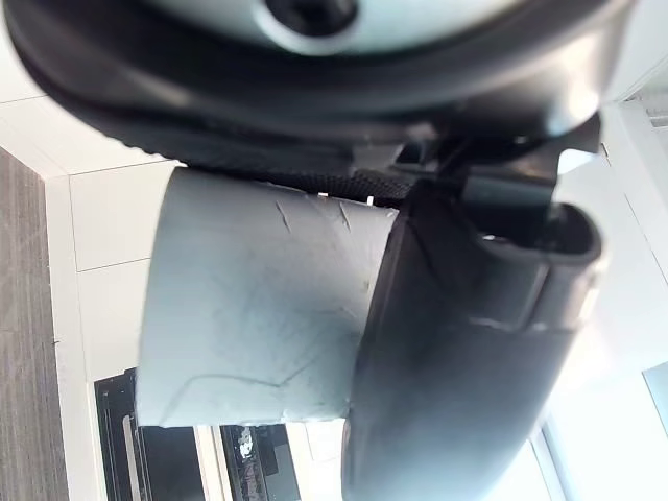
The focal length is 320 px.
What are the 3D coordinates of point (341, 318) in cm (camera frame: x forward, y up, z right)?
(8.0, -1.4, -0.2)

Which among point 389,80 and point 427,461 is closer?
point 389,80

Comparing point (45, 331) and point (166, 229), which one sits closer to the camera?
point (166, 229)

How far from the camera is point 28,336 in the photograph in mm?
1088

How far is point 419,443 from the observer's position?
2.54 inches

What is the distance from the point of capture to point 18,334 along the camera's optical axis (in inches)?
41.16

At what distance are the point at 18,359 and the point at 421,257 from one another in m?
1.50

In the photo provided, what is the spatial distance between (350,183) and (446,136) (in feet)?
0.11

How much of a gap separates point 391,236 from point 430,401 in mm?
33

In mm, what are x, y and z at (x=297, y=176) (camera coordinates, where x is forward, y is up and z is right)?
(80, 22, -13)

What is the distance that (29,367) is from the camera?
1.06m

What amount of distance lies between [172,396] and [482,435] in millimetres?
69

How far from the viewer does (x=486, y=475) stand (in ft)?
0.22

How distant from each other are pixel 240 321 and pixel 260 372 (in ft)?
0.04

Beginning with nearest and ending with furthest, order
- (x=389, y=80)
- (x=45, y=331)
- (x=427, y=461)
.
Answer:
(x=389, y=80)
(x=427, y=461)
(x=45, y=331)

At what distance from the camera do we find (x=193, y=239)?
7.6 centimetres

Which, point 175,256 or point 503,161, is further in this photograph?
point 175,256

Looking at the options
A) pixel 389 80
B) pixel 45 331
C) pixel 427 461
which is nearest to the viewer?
pixel 389 80

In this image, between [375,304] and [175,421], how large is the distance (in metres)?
0.06

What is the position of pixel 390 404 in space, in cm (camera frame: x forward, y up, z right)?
(6.5, -2.9, 0.9)

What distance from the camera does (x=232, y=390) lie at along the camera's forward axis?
7.7 centimetres

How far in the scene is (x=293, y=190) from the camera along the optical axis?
86 millimetres

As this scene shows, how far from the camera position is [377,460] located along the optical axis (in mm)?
70
